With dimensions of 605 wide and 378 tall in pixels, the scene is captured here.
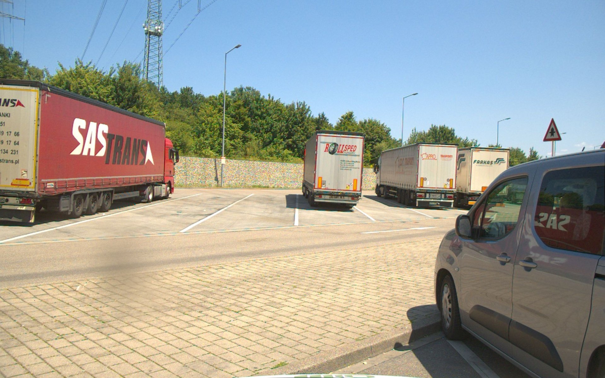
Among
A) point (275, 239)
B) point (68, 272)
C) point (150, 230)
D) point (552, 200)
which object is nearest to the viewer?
point (552, 200)

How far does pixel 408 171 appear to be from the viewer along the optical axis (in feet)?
113

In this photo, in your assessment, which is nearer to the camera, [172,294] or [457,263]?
[457,263]

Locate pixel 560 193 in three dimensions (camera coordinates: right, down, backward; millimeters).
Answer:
(1720, 47, -3463)

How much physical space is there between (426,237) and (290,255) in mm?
6296

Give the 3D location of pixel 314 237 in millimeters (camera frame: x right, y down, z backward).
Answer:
(188, 1399, -14582)

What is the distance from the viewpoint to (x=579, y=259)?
3105mm

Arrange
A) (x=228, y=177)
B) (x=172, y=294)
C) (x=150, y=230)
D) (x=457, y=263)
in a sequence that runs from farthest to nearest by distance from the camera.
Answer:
(x=228, y=177) → (x=150, y=230) → (x=172, y=294) → (x=457, y=263)

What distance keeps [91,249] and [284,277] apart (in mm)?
5703

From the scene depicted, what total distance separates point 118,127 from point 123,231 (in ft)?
24.2

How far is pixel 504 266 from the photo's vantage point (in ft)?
13.2

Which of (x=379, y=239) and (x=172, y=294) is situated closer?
(x=172, y=294)

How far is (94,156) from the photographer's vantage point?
61.0 feet

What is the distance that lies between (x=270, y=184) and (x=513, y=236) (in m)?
49.3

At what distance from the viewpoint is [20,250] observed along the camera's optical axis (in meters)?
10.9

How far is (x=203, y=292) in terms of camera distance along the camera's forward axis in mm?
6454

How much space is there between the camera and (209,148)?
165 ft

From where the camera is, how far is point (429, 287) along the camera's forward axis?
7349mm

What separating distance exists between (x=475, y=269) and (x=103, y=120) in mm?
17631

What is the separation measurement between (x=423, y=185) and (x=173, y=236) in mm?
21110

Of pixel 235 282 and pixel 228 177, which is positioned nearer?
pixel 235 282

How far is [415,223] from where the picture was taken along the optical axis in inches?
829

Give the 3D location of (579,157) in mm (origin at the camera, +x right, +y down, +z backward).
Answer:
(1771, -179, -3318)
